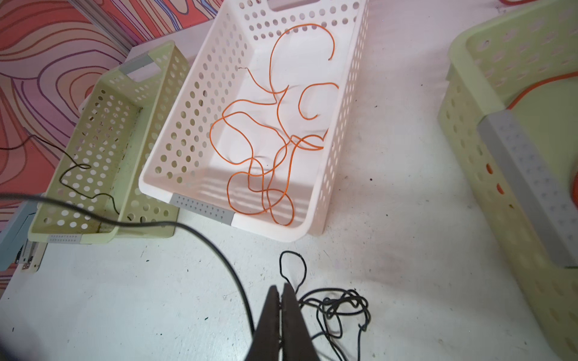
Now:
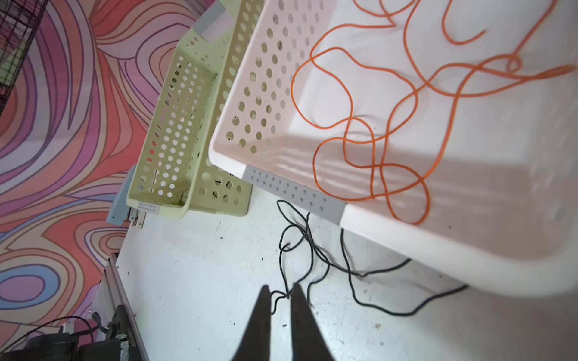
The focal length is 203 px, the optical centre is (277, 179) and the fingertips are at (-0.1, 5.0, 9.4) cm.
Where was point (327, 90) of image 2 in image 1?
[237, 138]
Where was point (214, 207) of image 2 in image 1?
[142, 230]
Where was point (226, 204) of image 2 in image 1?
[154, 227]
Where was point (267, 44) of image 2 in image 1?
[190, 102]
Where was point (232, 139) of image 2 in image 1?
[161, 172]
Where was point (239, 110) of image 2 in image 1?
[166, 150]
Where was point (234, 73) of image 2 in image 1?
[162, 120]
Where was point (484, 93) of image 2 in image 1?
[318, 148]
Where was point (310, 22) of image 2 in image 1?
[224, 87]
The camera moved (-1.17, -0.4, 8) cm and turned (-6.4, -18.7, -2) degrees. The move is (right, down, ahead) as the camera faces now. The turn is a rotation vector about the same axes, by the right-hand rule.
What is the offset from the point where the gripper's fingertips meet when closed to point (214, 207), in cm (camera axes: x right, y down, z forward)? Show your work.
Same point in image 1: (142, 230)
Lens distortion: small
With the camera's turn undone = (142, 230) rotated by (6.4, 18.7, 2) degrees = (223, 198)
Parallax in x = 223 - 214 = 9 px, too small to triangulate
Depth ≈ 21.5 cm
Right of the camera ≈ -6.7 cm
Down from the camera ≈ 2.8 cm
Offset = (right, down, depth) - fingertips = (-6.7, 2.8, 21.5) - (-0.1, 5.0, 9.4) = (-6.6, -2.2, 12.1) cm
Would the fingertips close on that exact spot? no
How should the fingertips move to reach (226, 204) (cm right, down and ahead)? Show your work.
Same point in image 1: (154, 227)
Lens distortion: small
With the camera's turn undone = (154, 227) rotated by (6.4, 18.7, 2) degrees = (232, 196)
Parallax in y = 196 - 204 = -8 px, too small to triangulate
Depth ≈ 22.9 cm
Right of the camera ≈ -5.7 cm
Down from the camera ≈ 2.6 cm
Offset = (right, down, depth) - fingertips = (-5.7, 2.6, 22.9) - (-0.1, 5.0, 9.4) = (-5.6, -2.4, 13.5) cm
Would the fingertips close on that exact spot? no
